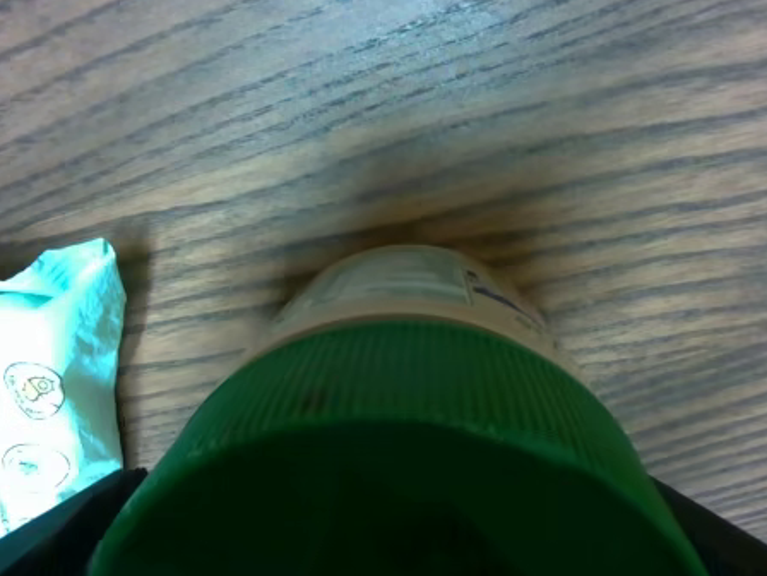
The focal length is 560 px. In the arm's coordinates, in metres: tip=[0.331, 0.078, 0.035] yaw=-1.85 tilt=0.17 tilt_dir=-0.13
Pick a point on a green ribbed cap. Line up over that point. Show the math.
Green ribbed cap: pixel (399, 470)
Going straight down, the gripper lands at: (394, 394)
Error right in the picture ~ 0.003 m
Error up in the picture ~ 0.031 m (as if seen from straight overhead; perspective puts the point's pixel below the landing spot)
Picture right, in the arm's axes = (cos(yaw), sin(yaw)) = (cos(-1.85), sin(-1.85)) = (-0.276, -0.961)
Picture up, in the arm's axes = (-sin(yaw), cos(yaw)) = (0.961, -0.276)
Move = error right * picture right + error up * picture up = 0.003 * (-0.276, -0.961) + 0.031 * (0.961, -0.276) = (0.029, -0.011) m
New position = tip + move = (0.331, 0.078) + (0.029, -0.011) = (0.360, 0.067) m
Length of the move = sqrt(0.029**2 + (-0.011)**2) = 0.031 m
Lined up to begin with (within 0.02 m)? 0.031 >= 0.02, so no
